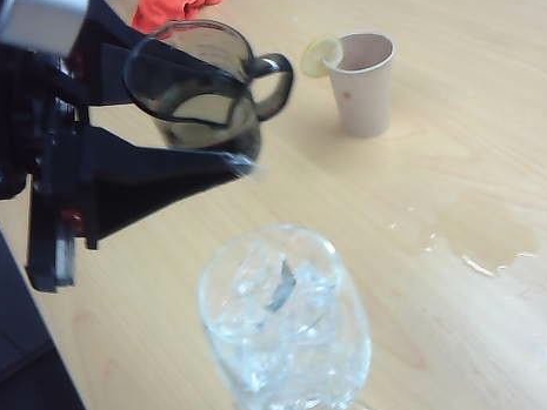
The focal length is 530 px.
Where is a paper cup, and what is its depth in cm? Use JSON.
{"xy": [361, 79], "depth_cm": 52.8}
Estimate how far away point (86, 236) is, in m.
0.23
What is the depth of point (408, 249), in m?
0.48
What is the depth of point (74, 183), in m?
0.21
